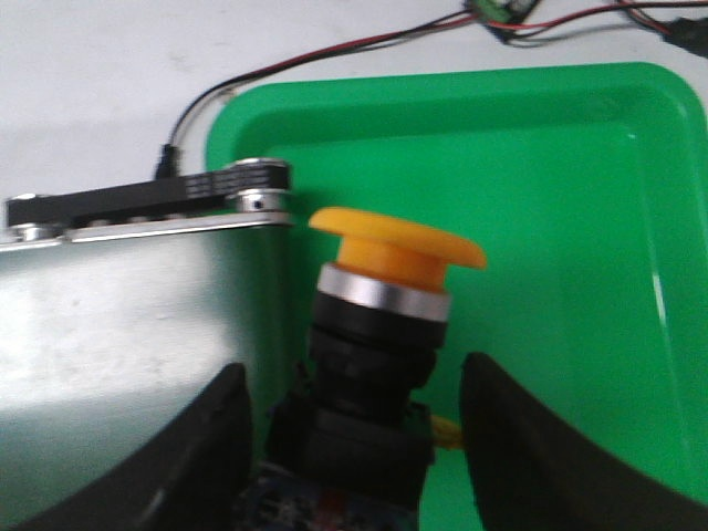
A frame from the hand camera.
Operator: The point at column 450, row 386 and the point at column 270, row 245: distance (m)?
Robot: 0.130 m
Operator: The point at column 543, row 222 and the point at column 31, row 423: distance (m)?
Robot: 0.257 m
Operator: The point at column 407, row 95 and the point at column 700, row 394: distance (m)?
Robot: 0.220 m
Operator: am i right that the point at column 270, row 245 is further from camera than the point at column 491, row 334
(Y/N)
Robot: N
